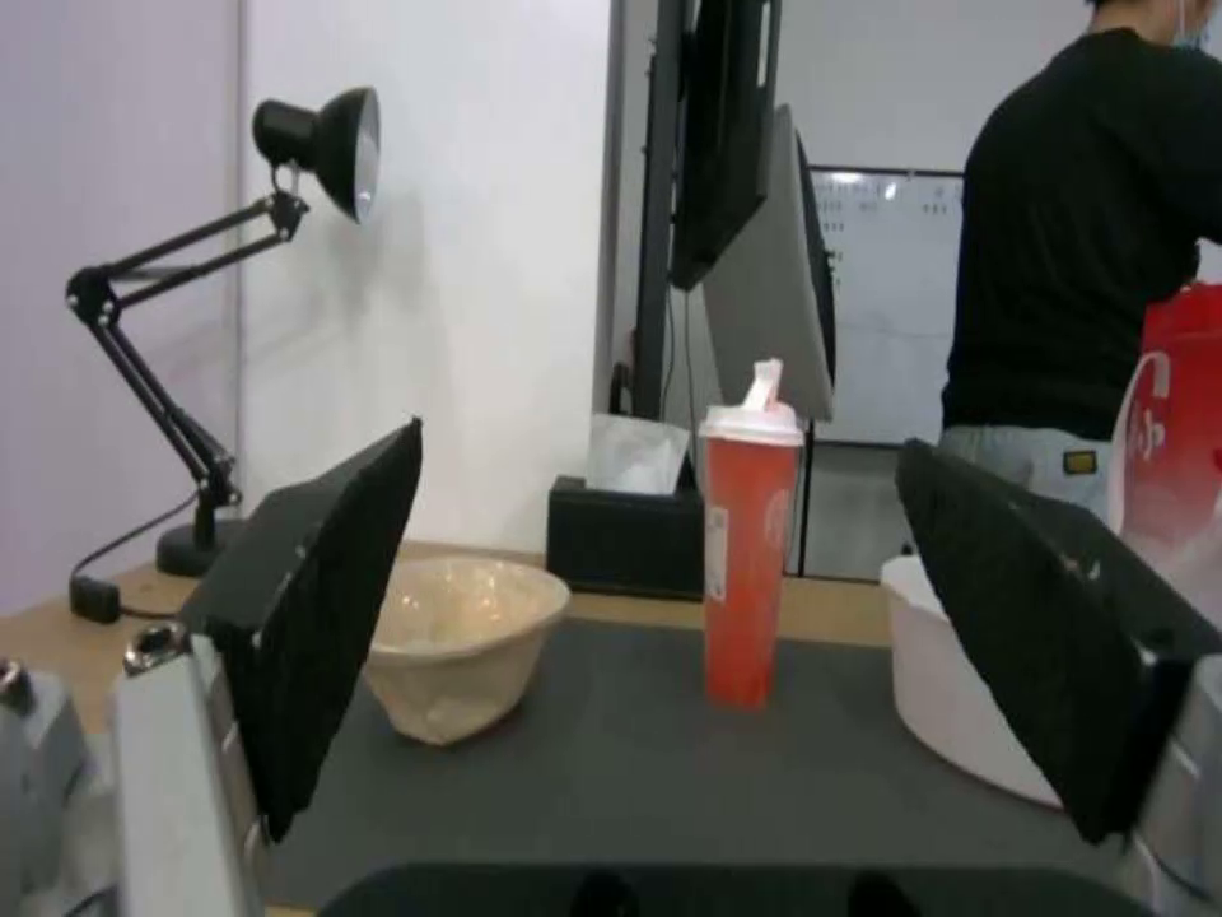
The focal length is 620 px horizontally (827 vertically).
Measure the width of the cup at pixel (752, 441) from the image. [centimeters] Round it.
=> Just about 7 centimeters.
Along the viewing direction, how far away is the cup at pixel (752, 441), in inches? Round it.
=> About 19 inches from the camera.
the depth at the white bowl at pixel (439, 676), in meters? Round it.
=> The white bowl at pixel (439, 676) sits about 0.41 meters away.
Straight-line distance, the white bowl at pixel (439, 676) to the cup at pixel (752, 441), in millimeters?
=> Straight line: 266 millimeters.
